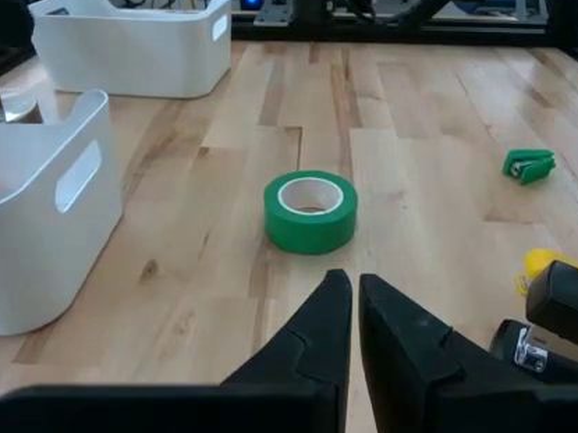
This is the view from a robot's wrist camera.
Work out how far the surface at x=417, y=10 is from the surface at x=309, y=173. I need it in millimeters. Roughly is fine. 459
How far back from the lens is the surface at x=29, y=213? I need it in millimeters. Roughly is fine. 205
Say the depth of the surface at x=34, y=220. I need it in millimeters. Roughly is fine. 209
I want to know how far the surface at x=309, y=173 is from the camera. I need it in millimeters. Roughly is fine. 313
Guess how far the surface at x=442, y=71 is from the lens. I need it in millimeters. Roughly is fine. 554
